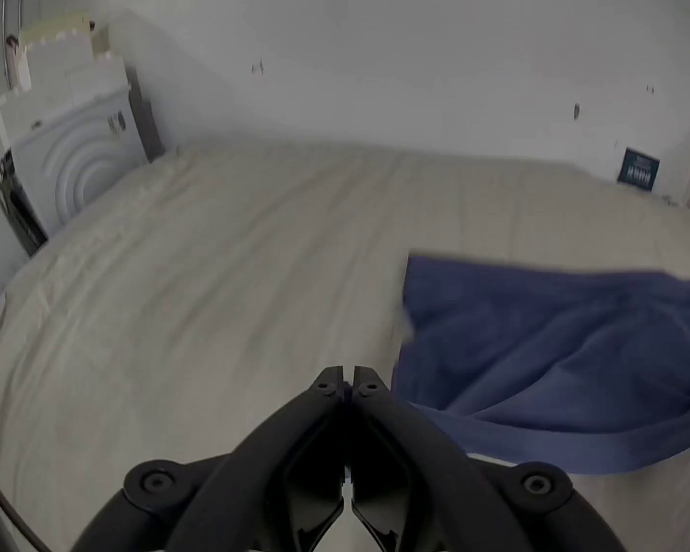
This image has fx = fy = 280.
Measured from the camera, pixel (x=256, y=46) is 63 centimetres away.
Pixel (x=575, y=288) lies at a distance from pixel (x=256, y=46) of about 100 centimetres.
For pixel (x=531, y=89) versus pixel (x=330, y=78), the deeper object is pixel (x=330, y=78).
